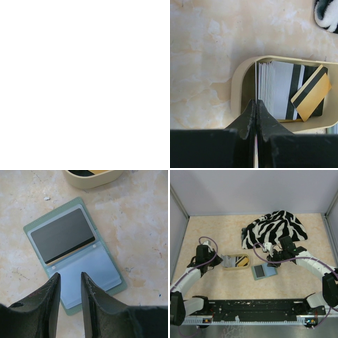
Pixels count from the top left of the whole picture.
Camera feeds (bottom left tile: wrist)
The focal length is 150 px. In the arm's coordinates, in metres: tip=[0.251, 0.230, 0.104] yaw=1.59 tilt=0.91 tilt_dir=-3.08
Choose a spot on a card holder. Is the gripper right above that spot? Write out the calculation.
Card holder: at (75, 252)
Where the gripper would land: (74, 270)
Offset right in the picture: about 0.001 m
Offset up in the picture: about 0.028 m
Picture right, in the arm's axes = (cos(yaw), sin(yaw)) = (cos(1.59), sin(1.59)) = (-0.019, 1.000)
Picture up, in the arm's axes = (-sin(yaw), cos(yaw)) = (-1.000, -0.019)
Move = offset right * picture right + offset up * picture up = 0.001 * (-0.019, 1.000) + 0.028 * (-1.000, -0.019) = (-0.028, 0.000) m
Goal = tip + move = (0.251, 0.230) + (-0.028, 0.000) = (0.223, 0.230) m
Length of the move = sqrt((-0.028)^2 + 0.000^2) = 0.028 m
Lined up (within 0.02 m)? 0.028 >= 0.02, so no
